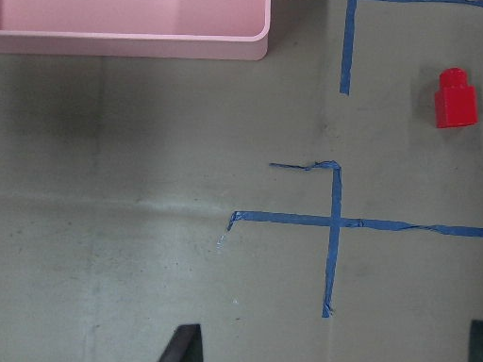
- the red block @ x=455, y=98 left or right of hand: right
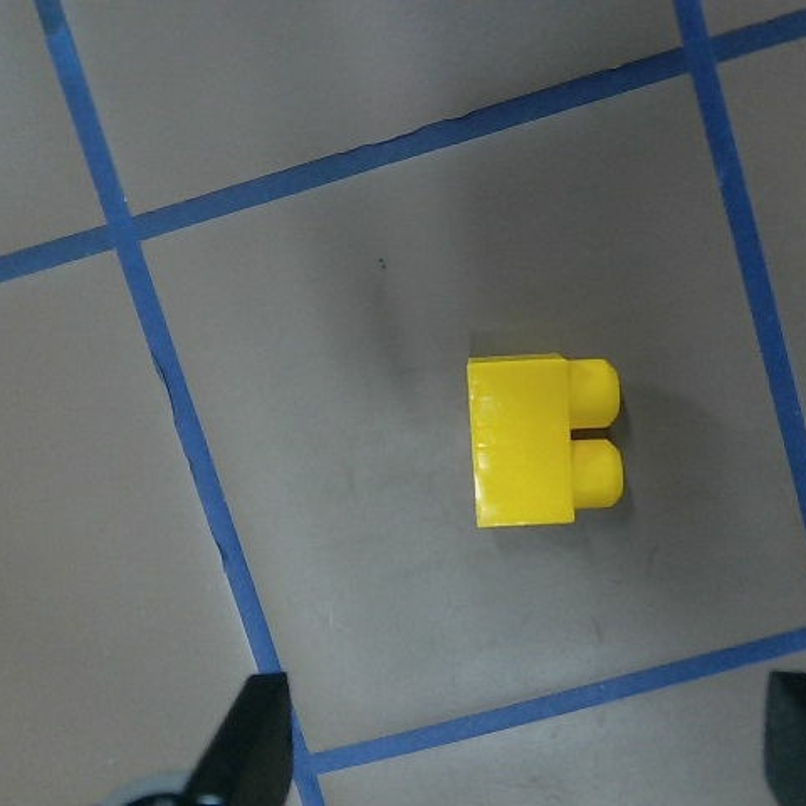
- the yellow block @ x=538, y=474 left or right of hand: right
